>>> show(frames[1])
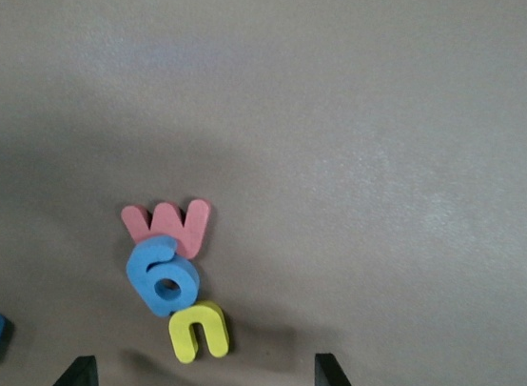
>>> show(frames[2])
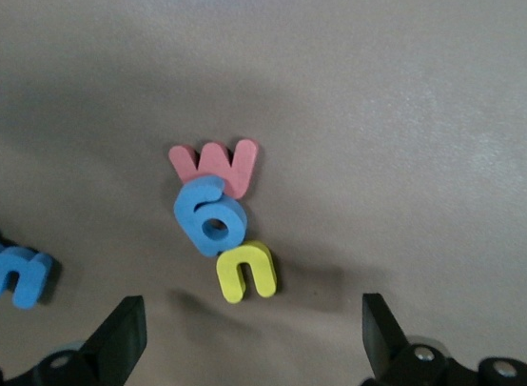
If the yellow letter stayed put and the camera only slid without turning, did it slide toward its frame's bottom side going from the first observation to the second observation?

yes

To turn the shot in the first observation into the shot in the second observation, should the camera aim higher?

no

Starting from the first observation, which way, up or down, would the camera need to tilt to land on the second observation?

down

